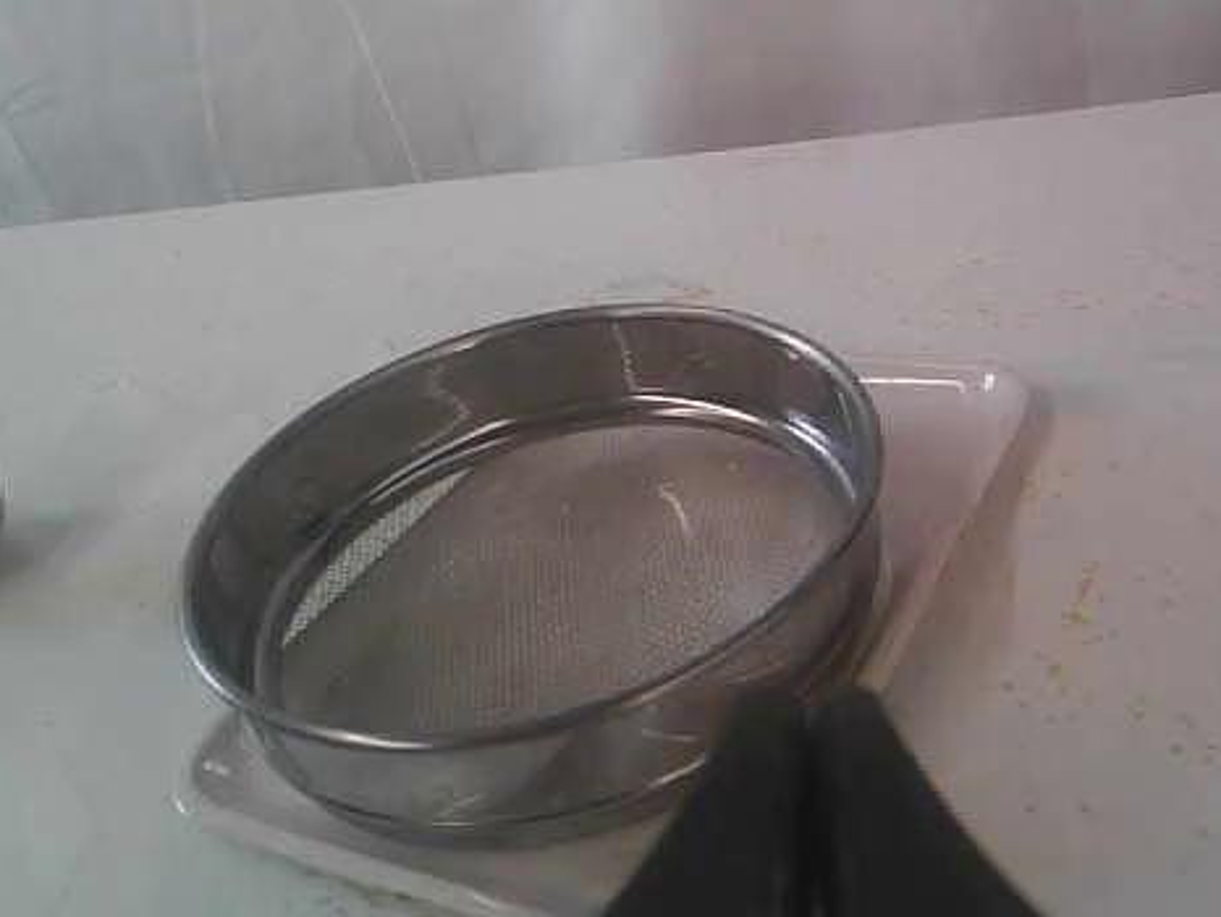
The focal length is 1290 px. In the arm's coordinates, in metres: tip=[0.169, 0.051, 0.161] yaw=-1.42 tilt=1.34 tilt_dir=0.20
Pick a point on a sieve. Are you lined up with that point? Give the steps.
Sieve: pixel (488, 596)
Going straight down, the gripper lands: below the picture
Gap right in the picture: about -0.129 m
Gap up in the picture: about 0.244 m
Picture right, in the arm's axes = (cos(yaw), sin(yaw)) = (cos(-1.42), sin(-1.42)) = (0.150, -0.989)
Picture up, in the arm's axes = (-sin(yaw), cos(yaw)) = (0.989, 0.150)
Move = gap right * picture right + gap up * picture up = -0.129 * (0.150, -0.989) + 0.244 * (0.989, 0.150) = (0.222, 0.164) m
Target = tip + move = (0.169, 0.051) + (0.222, 0.164) = (0.391, 0.215) m
Distance to move = sqrt(0.222^2 + 0.164^2) = 0.276 m
Lined up (within 0.02 m)? 0.276 >= 0.02, so no
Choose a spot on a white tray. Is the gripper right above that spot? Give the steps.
White tray: pixel (949, 412)
Going straight down, the gripper lands: below the picture
Gap right in the picture: about 0.031 m
Gap up in the picture: about 0.313 m
Picture right, in the arm's axes = (cos(yaw), sin(yaw)) = (cos(-1.42), sin(-1.42)) = (0.150, -0.989)
Picture up, in the arm's axes = (-sin(yaw), cos(yaw)) = (0.989, 0.150)
Move = gap right * picture right + gap up * picture up = 0.031 * (0.150, -0.989) + 0.313 * (0.989, 0.150) = (0.314, 0.016) m
Target = tip + move = (0.169, 0.051) + (0.314, 0.016) = (0.483, 0.067) m
Distance to move = sqrt(0.314^2 + 0.016^2) = 0.314 m
Lined up (within 0.02 m)? 0.314 >= 0.02, so no
